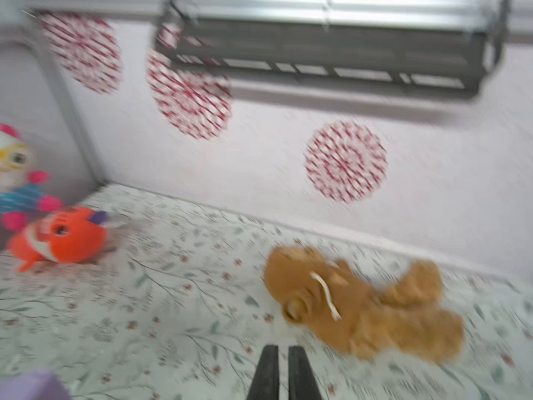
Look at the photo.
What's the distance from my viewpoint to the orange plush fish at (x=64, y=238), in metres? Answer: 0.472
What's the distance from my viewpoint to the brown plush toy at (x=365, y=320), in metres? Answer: 0.353
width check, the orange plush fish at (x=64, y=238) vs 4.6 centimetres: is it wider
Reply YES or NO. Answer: YES
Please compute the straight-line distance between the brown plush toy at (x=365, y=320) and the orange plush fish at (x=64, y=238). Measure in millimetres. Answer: 552
